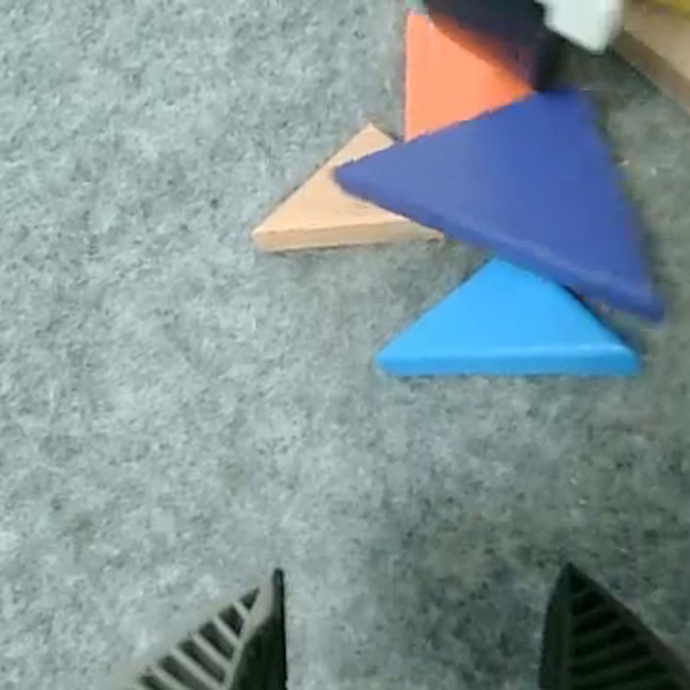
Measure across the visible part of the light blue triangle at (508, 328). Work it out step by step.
Actual size ≈ 1.9 cm
Endpoints: (508, 264), (508, 375)
Size in the image = 375 - 264 = 111 px
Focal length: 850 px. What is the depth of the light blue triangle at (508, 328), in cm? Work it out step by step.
Distance = focal length · actual size / size in the image = 850 · 1.9 / 111 = 14.5 cm
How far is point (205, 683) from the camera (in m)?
0.098
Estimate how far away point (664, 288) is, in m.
0.144
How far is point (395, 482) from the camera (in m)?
0.150
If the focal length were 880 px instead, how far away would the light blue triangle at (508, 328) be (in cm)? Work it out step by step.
Distance = focal length · actual size / size in the image = 880 · 1.9 / 111 = 15.1 cm
